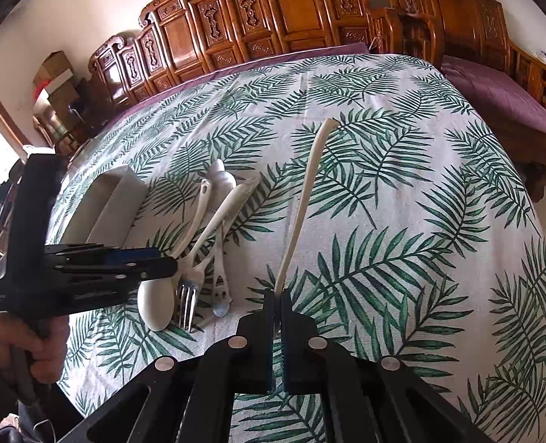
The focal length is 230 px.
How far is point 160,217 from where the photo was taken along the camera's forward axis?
27.9 centimetres

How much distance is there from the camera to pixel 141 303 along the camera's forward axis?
0.591 ft

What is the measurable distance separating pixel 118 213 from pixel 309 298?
0.268 meters

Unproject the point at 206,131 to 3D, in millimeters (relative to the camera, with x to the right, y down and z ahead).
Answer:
(-116, -161, 380)

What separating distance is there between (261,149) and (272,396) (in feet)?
0.903

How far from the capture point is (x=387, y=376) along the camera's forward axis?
5.6cm

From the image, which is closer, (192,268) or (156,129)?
(192,268)

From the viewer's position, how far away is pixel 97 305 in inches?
4.30

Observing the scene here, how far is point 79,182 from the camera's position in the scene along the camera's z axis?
0.528 metres

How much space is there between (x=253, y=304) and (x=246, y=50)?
4.303 feet

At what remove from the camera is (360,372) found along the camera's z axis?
65 millimetres

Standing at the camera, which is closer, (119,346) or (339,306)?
(339,306)

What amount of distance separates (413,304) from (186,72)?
5.130 ft

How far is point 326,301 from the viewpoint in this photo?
165 millimetres

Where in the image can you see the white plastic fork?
[305,207]

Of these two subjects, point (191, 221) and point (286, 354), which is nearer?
point (286, 354)

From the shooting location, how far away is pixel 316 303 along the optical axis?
167 millimetres

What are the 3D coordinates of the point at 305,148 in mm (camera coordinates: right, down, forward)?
(40, -90, 275)
